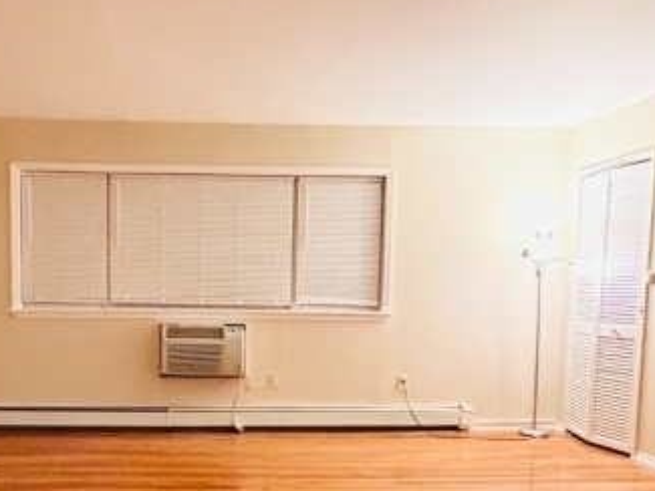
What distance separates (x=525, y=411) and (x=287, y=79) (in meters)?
3.31

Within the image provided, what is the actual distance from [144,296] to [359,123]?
2184 mm

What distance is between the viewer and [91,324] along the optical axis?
436 centimetres

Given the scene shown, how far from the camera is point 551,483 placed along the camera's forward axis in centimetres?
369

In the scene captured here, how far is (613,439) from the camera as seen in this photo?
4578 millimetres

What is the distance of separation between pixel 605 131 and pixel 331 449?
308cm

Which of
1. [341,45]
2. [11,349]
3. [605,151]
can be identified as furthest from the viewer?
[605,151]

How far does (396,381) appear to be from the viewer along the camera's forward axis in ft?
16.2

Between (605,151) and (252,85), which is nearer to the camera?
(252,85)

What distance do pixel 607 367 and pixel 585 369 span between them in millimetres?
243

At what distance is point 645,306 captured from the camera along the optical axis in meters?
4.46

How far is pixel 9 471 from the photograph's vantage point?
3045 mm

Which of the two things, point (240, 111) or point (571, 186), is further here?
point (571, 186)

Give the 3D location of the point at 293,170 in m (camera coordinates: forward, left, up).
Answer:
(4.93, 0.35, 0.55)

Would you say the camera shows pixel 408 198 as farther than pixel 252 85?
Yes

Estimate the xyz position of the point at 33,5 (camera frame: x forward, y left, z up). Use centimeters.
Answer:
(267, 136, 107)

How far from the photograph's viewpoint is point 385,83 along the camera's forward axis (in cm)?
411

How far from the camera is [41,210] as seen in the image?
4.39 metres

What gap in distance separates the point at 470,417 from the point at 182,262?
106 inches

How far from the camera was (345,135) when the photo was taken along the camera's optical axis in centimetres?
508

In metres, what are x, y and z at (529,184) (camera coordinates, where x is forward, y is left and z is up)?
(5.39, -1.51, 0.40)

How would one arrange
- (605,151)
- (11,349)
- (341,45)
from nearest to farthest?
1. (341,45)
2. (11,349)
3. (605,151)

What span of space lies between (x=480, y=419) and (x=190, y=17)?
381cm
